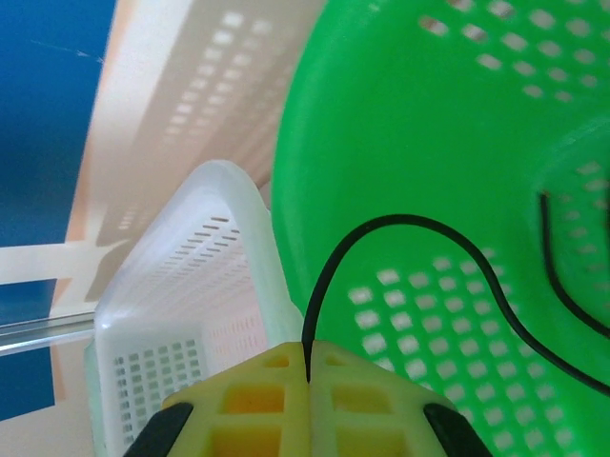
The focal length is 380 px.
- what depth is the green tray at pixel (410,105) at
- around 4.1 inches
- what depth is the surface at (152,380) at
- around 14.6 inches
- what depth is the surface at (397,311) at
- around 4.7 inches
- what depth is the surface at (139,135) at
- around 9.0 inches
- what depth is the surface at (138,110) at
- around 8.1 inches
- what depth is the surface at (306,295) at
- around 4.3 inches
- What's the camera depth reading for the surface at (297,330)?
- around 4.1 inches
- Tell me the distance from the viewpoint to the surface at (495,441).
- around 4.6 inches
